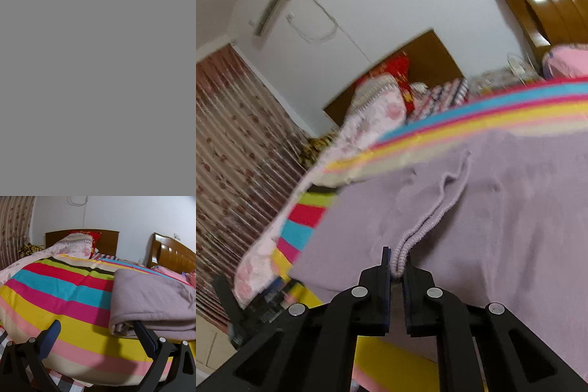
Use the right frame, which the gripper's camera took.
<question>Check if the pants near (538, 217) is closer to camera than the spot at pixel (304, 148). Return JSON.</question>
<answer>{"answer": true}</answer>
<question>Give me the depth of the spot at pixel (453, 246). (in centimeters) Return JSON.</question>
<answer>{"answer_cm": 18.6}</answer>
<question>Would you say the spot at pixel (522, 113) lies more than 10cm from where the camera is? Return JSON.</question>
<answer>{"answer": true}</answer>
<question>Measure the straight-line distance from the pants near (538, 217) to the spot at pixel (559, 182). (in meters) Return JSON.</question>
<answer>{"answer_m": 0.052}</answer>
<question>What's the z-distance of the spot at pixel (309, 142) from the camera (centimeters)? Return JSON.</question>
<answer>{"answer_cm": 231.4}</answer>
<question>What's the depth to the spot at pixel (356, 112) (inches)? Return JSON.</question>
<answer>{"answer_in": 58.4}</answer>
